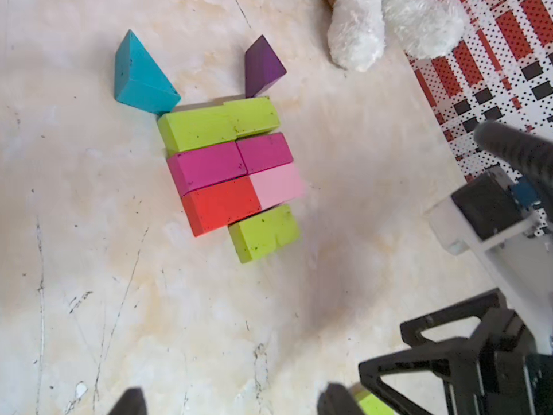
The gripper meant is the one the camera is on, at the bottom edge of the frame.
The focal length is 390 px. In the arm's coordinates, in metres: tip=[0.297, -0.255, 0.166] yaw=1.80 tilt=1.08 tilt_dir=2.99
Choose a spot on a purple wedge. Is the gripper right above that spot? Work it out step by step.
Purple wedge: at (263, 69)
Where the gripper would land: (69, 410)
Error right in the image: about 0.114 m
Error up in the image: about 0.259 m
Image right, in the arm's axes = (cos(yaw), sin(yaw)) = (cos(1.80), sin(1.80)) = (-0.227, 0.974)
Image up, in the arm's axes = (-sin(yaw), cos(yaw)) = (-0.974, -0.227)
Move = error right * image right + error up * image up = 0.114 * (-0.227, 0.974) + 0.259 * (-0.974, -0.227) = (-0.278, 0.052) m
Target = tip + move = (0.297, -0.255) + (-0.278, 0.052) = (0.019, -0.203) m
Length of the move = sqrt((-0.278)^2 + 0.052^2) = 0.283 m
Lined up (within 0.02 m)? 0.283 >= 0.02, so no
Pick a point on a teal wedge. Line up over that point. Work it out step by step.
Teal wedge: at (142, 78)
Where the gripper would land: (69, 410)
Error right in the image: about 0.002 m
Error up in the image: about 0.189 m
Image right, in the arm's axes = (cos(yaw), sin(yaw)) = (cos(1.80), sin(1.80)) = (-0.227, 0.974)
Image up, in the arm's axes = (-sin(yaw), cos(yaw)) = (-0.974, -0.227)
Move = error right * image right + error up * image up = 0.002 * (-0.227, 0.974) + 0.189 * (-0.974, -0.227) = (-0.185, -0.041) m
Target = tip + move = (0.297, -0.255) + (-0.185, -0.041) = (0.112, -0.296) m
Length of the move = sqrt((-0.185)^2 + (-0.041)^2) = 0.189 m
Lined up before moving (within 0.02 m)? 0.189 >= 0.02, so no
